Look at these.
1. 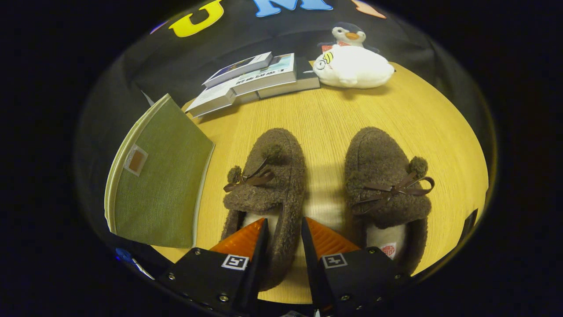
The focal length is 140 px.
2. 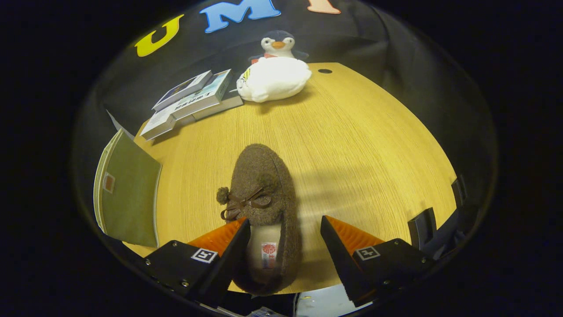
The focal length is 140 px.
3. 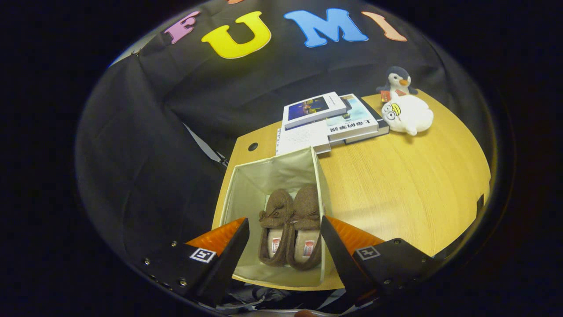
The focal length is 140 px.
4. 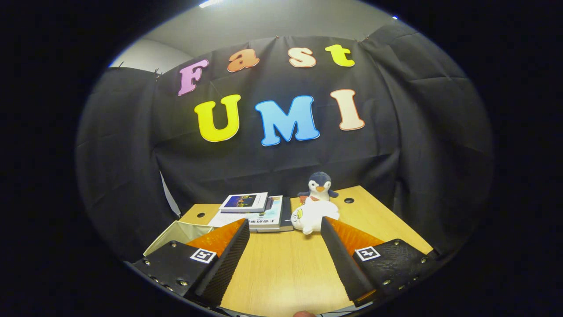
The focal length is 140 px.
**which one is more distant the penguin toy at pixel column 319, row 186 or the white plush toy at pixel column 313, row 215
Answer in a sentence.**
The penguin toy sits farther back.

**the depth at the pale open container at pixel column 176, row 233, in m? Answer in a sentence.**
It's roughly 0.373 m from the lens.

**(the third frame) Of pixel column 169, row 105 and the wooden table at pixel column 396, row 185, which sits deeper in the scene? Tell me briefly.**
Pixel column 169, row 105.

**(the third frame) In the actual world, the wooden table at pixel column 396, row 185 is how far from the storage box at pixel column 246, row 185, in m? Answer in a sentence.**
They're about 0.399 m apart.

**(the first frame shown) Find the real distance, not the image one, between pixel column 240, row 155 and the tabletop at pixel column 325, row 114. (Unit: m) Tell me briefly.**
Approximately 0.189 m.

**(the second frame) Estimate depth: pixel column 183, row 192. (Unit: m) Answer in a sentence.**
I'd say 0.253 m.

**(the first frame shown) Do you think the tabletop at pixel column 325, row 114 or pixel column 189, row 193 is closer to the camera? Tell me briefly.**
pixel column 189, row 193

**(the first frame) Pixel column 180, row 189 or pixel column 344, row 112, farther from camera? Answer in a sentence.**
The farther one is pixel column 344, row 112.

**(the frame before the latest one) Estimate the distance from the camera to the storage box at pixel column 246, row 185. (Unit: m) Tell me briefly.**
About 0.361 m from the camera.

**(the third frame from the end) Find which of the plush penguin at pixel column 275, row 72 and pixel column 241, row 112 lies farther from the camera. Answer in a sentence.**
The farther one is pixel column 241, row 112.

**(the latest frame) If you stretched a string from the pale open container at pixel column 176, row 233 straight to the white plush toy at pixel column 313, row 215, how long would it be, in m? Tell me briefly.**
approx 0.556 m

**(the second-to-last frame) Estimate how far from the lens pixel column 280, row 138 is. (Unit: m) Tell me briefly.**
Estimated at 0.502 m.

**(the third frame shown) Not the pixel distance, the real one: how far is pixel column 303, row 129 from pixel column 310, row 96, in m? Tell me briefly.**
About 0.365 m apart.

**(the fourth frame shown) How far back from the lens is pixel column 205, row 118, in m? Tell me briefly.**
About 0.823 m.

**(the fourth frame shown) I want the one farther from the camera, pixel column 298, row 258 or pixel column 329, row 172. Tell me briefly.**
pixel column 329, row 172

